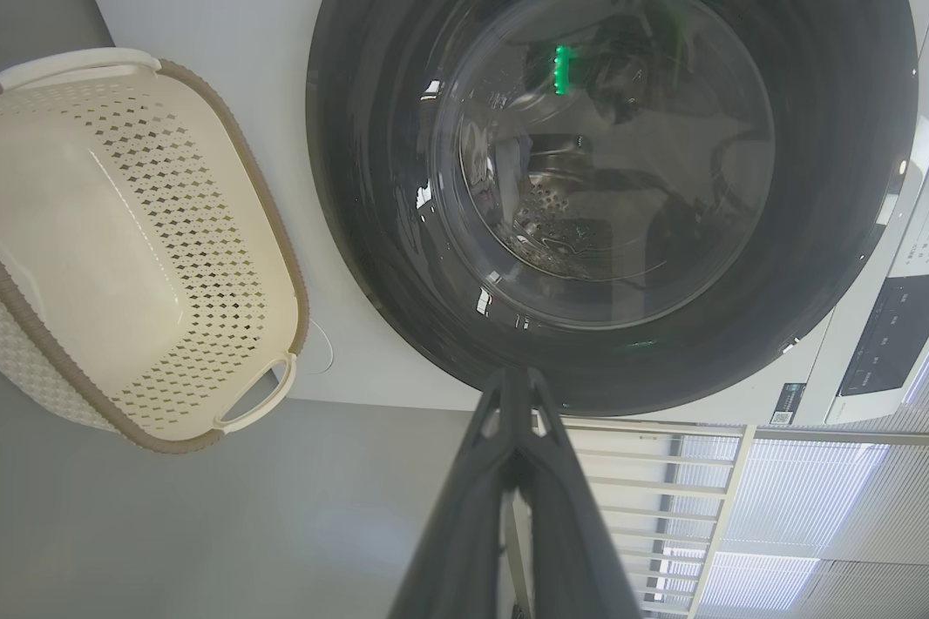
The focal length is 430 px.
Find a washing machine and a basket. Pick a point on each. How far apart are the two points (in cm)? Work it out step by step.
Washing machine: pixel (614, 190), depth ≈ 38.6 cm
Basket: pixel (138, 292), depth ≈ 42.4 cm
Offset in the image plane ≈ 48.5 cm
Depth offset = 42.4 − 38.6 = 3.8 cm
Straight-line distance = √(offset in the image plane² + depth offset²) = √(48.5² + 3.8²) = 48.6 cm
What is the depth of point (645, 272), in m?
0.405
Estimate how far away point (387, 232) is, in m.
0.384
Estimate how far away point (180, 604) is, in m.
0.442
